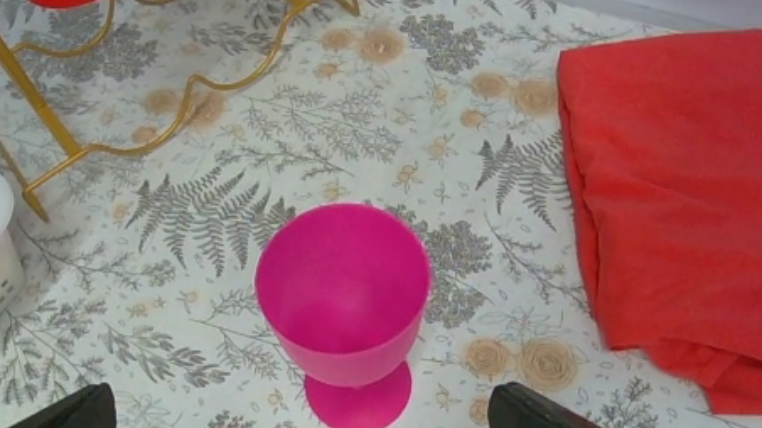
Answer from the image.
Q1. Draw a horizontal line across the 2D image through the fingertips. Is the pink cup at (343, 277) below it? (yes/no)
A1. No.

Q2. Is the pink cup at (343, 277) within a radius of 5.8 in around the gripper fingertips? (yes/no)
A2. No.

